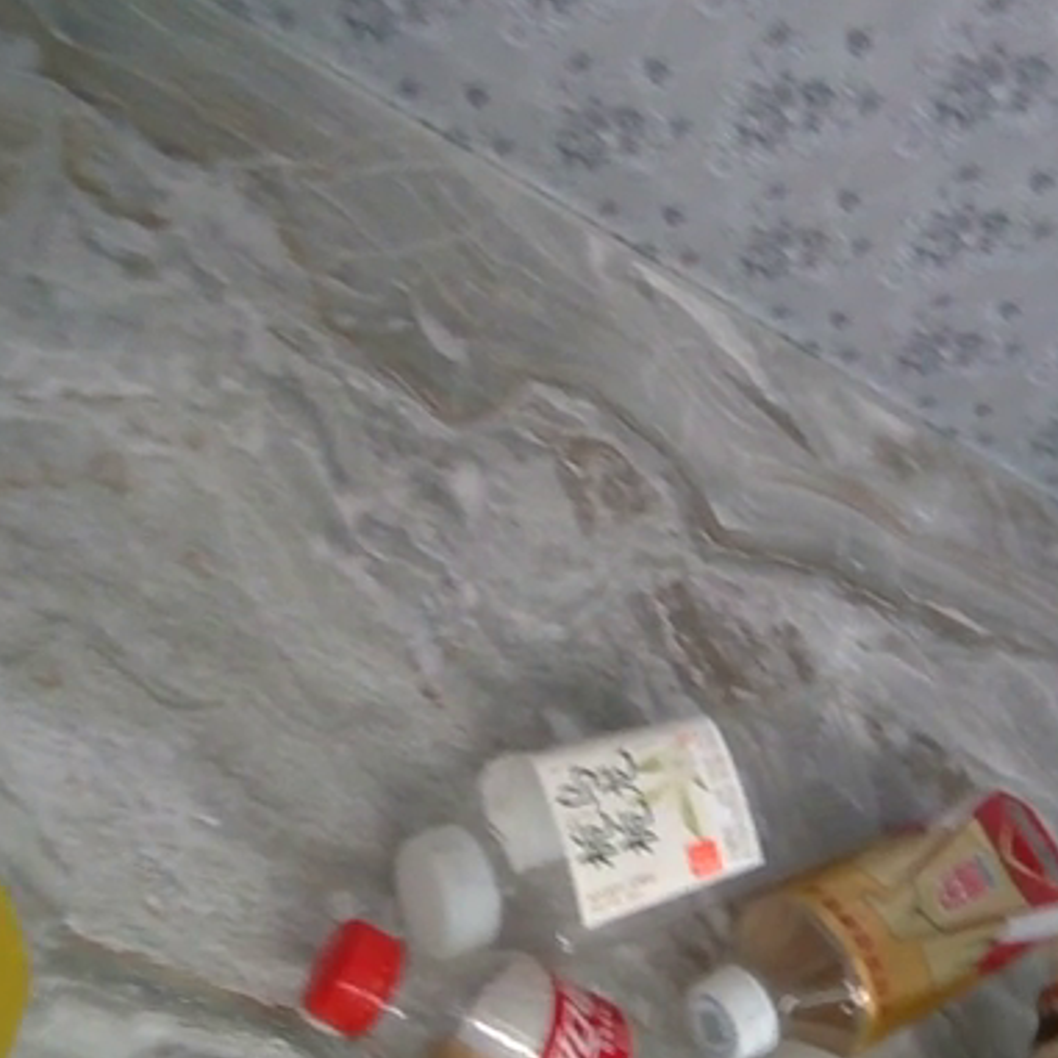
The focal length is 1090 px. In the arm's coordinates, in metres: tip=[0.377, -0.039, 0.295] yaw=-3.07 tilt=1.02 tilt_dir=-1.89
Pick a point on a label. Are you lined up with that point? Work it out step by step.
Label: at (653, 820)
Spot straight below the gripper: (46, 1030)
Error right in the picture ≈ 0.177 m
Error up in the picture ≈ 0.069 m
Picture right, in the arm's axes = (cos(yaw), sin(yaw)) = (cos(-3.07), sin(-3.07)) = (-0.997, -0.072)
Picture up, in the arm's axes = (-sin(yaw), cos(yaw)) = (0.072, -0.997)
Move = error right × picture right + error up × picture up = 0.177 × (-0.997, -0.072) + 0.069 × (0.072, -0.997) = (-0.172, -0.082) m
Target = tip + move = (0.377, -0.039) + (-0.172, -0.082) = (0.205, -0.121) m
Length of the move = √((-0.172)² + (-0.082)²) = 0.191 m
Lined up (within 0.02 m)? 0.191 ≥ 0.02, so no
